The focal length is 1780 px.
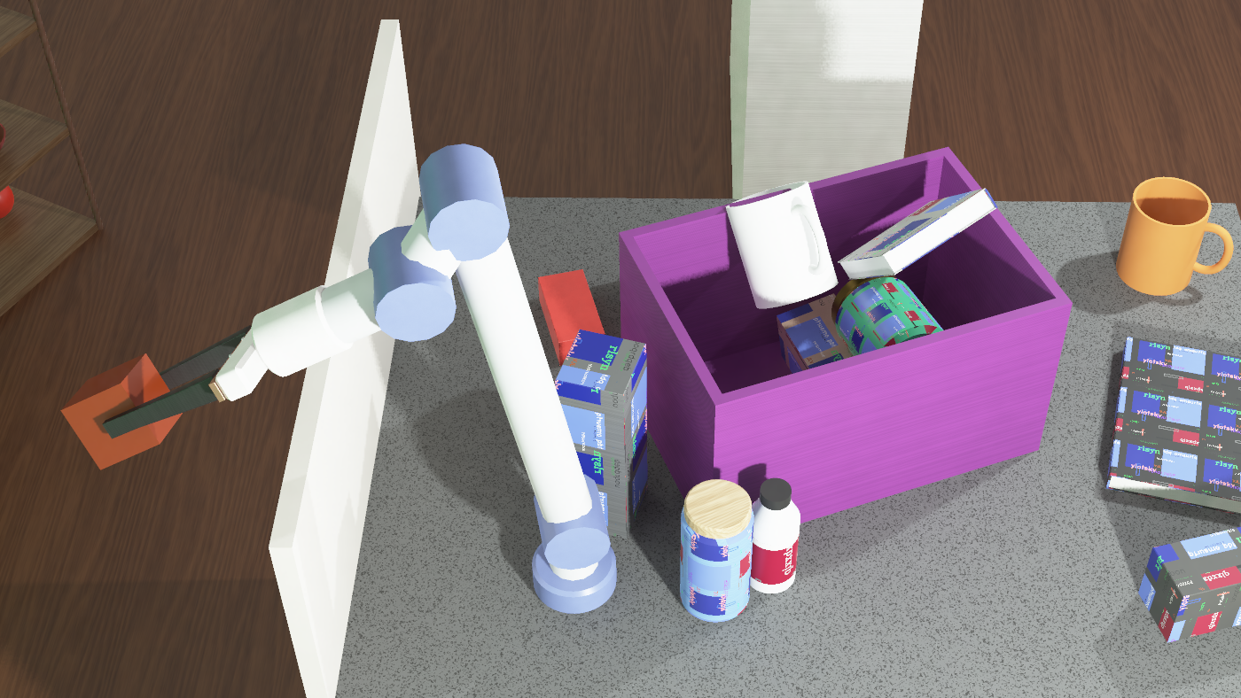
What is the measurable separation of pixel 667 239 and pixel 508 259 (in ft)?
1.388

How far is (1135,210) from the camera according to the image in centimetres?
202.7

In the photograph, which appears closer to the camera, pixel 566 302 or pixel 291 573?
pixel 291 573

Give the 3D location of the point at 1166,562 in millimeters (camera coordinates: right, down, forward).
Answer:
(524, 205, 1712)

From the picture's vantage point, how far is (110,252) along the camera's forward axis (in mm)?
3334

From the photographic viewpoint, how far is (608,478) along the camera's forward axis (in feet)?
5.821

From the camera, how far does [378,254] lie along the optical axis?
1.428 meters

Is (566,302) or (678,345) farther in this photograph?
(566,302)

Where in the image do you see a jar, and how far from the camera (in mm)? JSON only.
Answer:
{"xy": [716, 550], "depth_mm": 1673}

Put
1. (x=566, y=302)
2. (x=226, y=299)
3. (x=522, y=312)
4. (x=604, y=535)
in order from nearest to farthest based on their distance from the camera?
(x=522, y=312), (x=604, y=535), (x=566, y=302), (x=226, y=299)

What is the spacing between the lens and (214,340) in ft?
10.393

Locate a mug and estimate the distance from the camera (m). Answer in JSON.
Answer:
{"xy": [1164, 246], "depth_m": 2.022}

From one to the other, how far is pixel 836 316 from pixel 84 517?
1519 millimetres

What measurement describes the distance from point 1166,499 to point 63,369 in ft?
6.559

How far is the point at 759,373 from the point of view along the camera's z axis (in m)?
1.994

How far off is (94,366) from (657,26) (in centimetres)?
141.1

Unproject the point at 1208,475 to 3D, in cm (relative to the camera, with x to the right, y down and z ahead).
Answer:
(61.2, 13.1, 185.5)

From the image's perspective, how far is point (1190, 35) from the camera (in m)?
3.756

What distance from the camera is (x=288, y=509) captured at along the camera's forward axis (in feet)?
5.049
